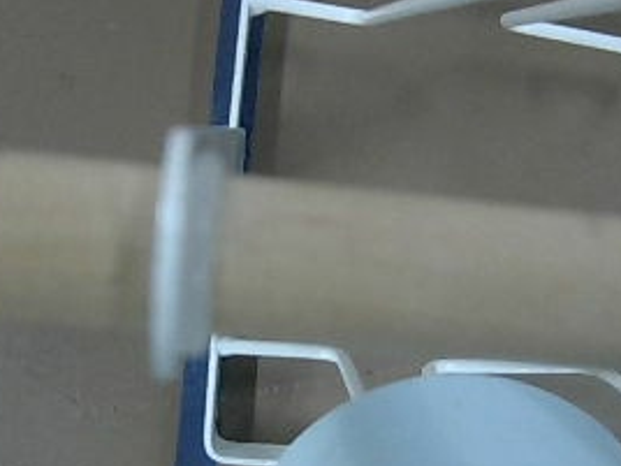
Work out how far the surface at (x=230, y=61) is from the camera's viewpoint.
Roughly 0.254 metres.
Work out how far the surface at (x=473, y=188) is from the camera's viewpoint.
Roughly 0.256 metres.
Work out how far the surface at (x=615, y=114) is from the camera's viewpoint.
Roughly 0.256 metres.
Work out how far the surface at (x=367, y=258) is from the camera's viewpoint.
Roughly 0.082 metres.
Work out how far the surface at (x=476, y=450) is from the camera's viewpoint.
Roughly 0.154 metres.
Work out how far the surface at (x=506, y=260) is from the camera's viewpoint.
Roughly 0.083 metres.
